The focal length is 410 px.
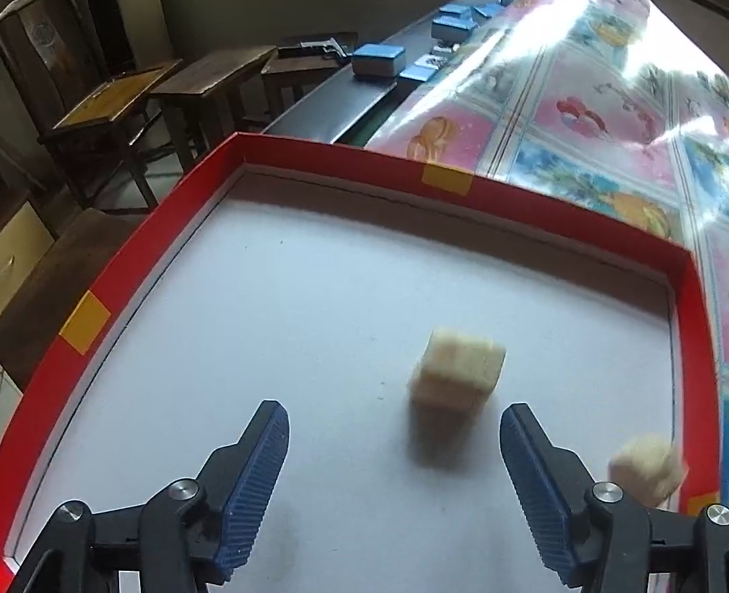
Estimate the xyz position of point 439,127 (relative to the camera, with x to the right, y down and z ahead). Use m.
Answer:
(0.047, -0.111, 0.252)

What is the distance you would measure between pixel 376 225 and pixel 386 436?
0.349 ft

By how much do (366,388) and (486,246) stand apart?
0.092 m

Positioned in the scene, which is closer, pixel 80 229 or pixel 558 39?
pixel 558 39

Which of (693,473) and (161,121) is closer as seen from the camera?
(693,473)

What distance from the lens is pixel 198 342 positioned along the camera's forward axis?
168 mm

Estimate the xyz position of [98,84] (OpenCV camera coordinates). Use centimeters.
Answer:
(-104.2, -82.5, 120.2)

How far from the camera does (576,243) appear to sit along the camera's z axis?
184mm

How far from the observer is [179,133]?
1210 millimetres

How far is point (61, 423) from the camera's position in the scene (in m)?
0.141

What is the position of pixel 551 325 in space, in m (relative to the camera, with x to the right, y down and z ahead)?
(0.080, 0.012, 0.165)

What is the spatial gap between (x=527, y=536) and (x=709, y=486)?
0.230ft

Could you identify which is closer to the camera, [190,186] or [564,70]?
[190,186]

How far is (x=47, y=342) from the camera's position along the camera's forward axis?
52.8 cm

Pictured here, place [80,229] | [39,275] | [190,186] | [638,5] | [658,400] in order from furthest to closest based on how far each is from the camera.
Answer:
[80,229], [39,275], [638,5], [190,186], [658,400]

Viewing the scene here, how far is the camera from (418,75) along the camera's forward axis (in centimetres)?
29.7

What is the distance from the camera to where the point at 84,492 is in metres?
0.125

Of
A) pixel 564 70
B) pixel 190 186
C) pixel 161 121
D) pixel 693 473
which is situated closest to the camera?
pixel 693 473

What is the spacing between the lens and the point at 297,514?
12.4cm

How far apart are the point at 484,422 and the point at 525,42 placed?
32.8 centimetres

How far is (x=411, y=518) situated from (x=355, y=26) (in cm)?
153.1

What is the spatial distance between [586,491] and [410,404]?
0.273 ft

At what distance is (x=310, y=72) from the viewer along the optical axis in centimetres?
101.4
